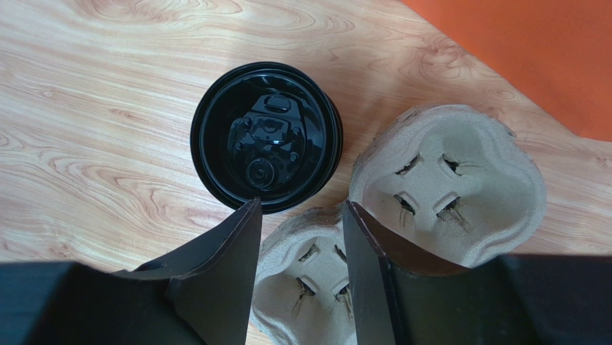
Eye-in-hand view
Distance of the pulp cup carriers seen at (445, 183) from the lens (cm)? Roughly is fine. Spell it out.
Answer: twenty-three centimetres
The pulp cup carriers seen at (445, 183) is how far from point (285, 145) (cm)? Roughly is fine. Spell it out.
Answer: thirteen centimetres
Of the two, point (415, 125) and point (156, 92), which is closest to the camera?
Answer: point (415, 125)
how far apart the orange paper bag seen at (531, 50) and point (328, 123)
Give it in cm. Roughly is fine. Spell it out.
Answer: thirteen centimetres
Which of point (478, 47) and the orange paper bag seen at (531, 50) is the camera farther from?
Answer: point (478, 47)
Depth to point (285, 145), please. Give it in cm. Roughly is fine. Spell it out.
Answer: nineteen centimetres
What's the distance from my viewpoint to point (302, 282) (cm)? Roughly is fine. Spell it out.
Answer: twenty-seven centimetres
